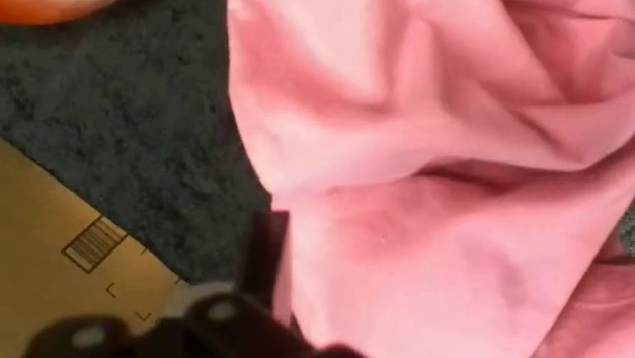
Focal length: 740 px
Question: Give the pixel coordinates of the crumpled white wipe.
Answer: crumpled white wipe not found

Question: Compute the depth of the spot at column 614, row 150 in camera coordinates.
Answer: 19 cm

Question: Compute the depth of the spot at column 311, row 123 in camera coordinates.
Answer: 19 cm

Question: What's the distance to the crumpled pink cloth seen at column 431, row 101 from the camera position?
Answer: 18 cm

